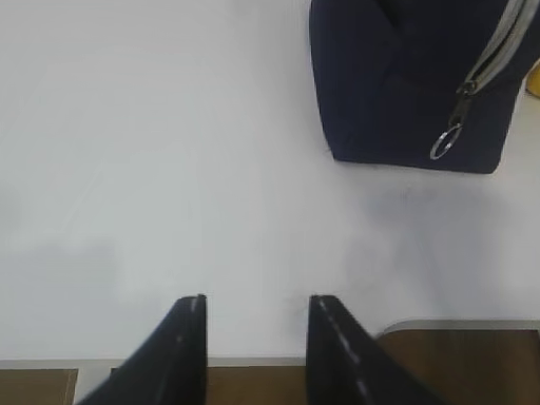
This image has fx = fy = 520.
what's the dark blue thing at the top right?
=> it looks like a fabric bag or pouch.
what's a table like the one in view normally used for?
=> it's used for putting things on or working at.
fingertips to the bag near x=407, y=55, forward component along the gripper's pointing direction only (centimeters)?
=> ~21.9 centimetres
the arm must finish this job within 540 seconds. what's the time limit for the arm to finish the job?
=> the arm has 540 seconds to finish.
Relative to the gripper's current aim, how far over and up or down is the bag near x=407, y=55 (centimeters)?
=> right by 8.9 centimetres, up by 4.4 centimetres
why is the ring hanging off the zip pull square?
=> it isn't, the ring is rounded
